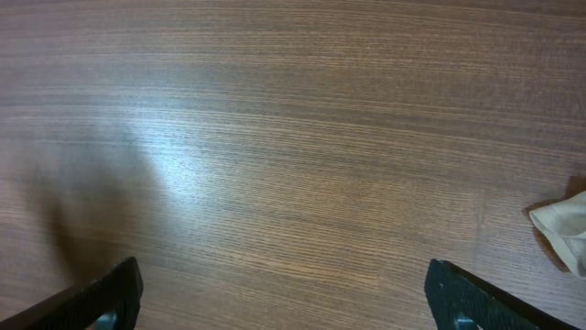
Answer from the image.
Prompt: Which direction and how far sideways to align the fingertips with the garment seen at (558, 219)?
A. 213 mm left
B. 213 mm right
Response: B.

Prompt: Quick one: depth of the garment?
A. 110 mm
B. 498 mm
C. 1060 mm
D. 234 mm
Response: D.

